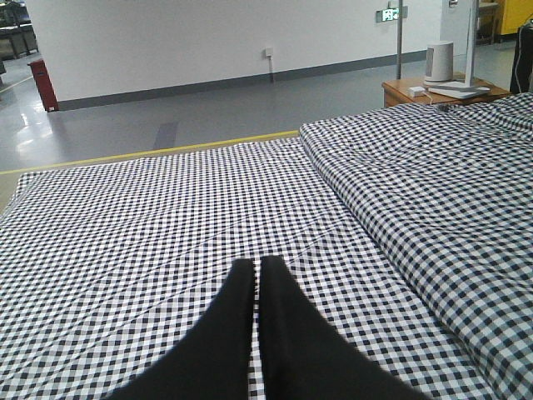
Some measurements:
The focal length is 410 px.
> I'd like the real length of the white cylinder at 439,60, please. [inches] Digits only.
7.0
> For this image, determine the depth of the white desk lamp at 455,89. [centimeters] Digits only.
180.0
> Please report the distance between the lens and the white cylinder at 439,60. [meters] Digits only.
1.911
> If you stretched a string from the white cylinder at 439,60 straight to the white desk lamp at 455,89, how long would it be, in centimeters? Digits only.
19.5
